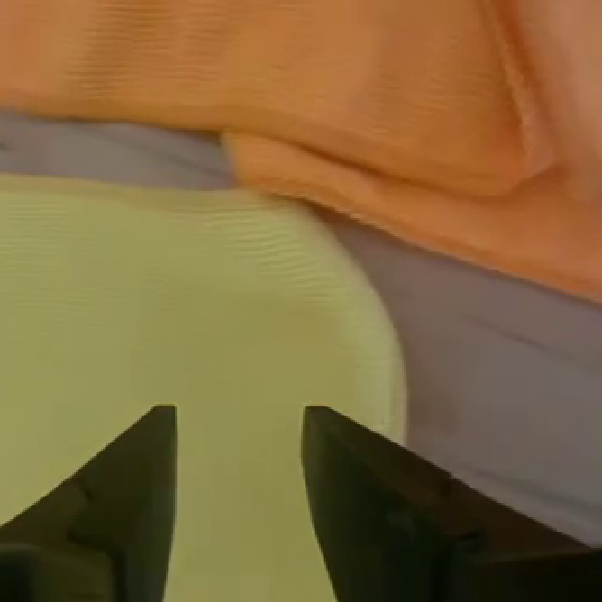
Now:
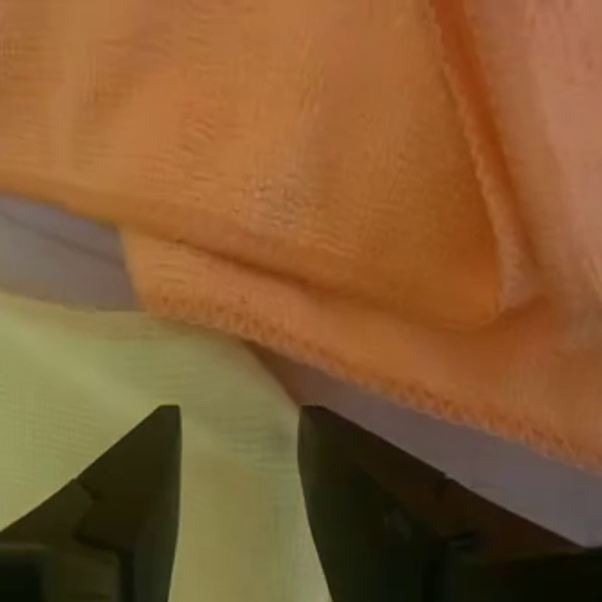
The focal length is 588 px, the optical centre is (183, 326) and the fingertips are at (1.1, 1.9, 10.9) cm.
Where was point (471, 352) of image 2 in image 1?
[502, 212]
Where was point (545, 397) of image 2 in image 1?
[564, 245]
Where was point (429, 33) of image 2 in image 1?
out of view
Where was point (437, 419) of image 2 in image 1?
[474, 265]
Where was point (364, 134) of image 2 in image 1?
[417, 50]
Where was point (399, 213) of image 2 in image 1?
[445, 111]
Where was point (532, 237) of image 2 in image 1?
[550, 118]
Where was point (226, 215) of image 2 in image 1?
[308, 116]
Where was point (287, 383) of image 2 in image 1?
[354, 254]
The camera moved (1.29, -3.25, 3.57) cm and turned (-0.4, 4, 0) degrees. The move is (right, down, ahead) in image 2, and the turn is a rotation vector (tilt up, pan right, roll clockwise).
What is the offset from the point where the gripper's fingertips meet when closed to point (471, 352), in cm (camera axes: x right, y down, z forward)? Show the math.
Same point in image 1: (502, 212)
Lens distortion: small
With the camera's turn undone = (502, 212) rotated by (0.4, -4, 0) degrees = (451, 212)
Shift in y = 212 - 352 = -140 px
Pixels from centre = 212 - 326 = -114 px
Depth = (focal length · move down - pixels from centre · move ahead) / shift = (588 · (-3.25) - (-114) · 3.57) / (-140) = (-1911 - (-406.98)) / (-140) = -1504.02 / (-140) = 10.7 cm
Right of the camera = (x - centre x) · depth / focal length = (471 - 183) · 10.7 / 588 = 5.2 cm
Down from the camera = (y - centre y) · depth / focal length = (352 - 326) · 10.7 / 588 = 0.5 cm
From the fingertips = (right, down, depth) - fingertips = (5.2, 0.5, 10.7) - (1.1, 1.9, 10.9) = (4.1, -1.4, -0.2) cm
Between the fingers? maybe
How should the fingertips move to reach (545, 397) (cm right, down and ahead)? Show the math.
Same point in image 1: (564, 245)
Lens distortion: small
With the camera's turn undone = (564, 245) rotated by (0.4, -4, 0) degrees = (508, 244)
Shift in y = 244 - 397 = -153 px
Pixels from centre = 244 - 326 = -82 px
Depth = (focal length · move down - pixels from centre · move ahead) / shift = (588 · (-3.25) - (-82) · 3.57) / (-153) = (-1911 - (-292.74)) / (-153) = -1618.26 / (-153) = 10.6 cm
Right of the camera = (x - centre x) · depth / focal length = (545 - 183) · 10.6 / 588 = 6.5 cm
Down from the camera = (y - centre y) · depth / focal length = (397 - 326) · 10.6 / 588 = 1.3 cm
From the fingertips = (right, down, depth) - fingertips = (6.5, 1.3, 10.6) - (1.1, 1.9, 10.9) = (5.4, -0.6, -0.3) cm
Between the fingers? no
